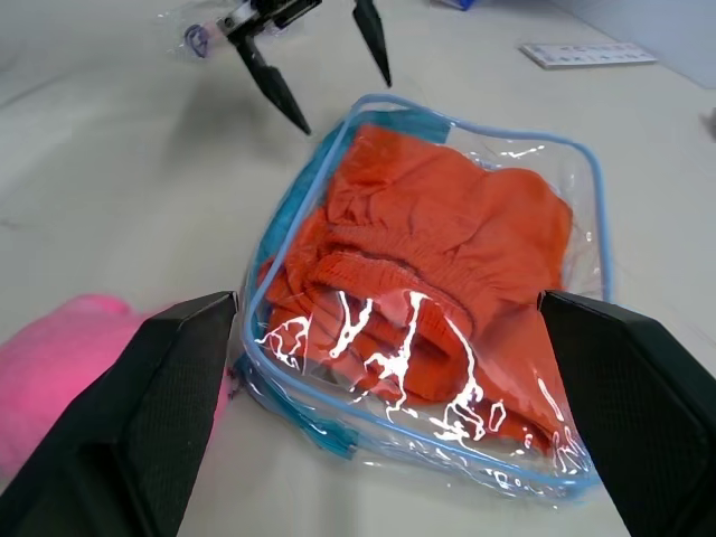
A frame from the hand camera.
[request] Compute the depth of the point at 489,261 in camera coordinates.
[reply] approximately 26.0cm
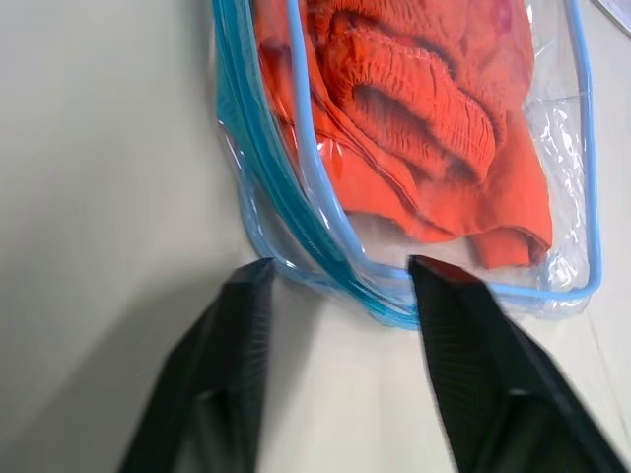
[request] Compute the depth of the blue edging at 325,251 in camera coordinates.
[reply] approximately 10.1cm
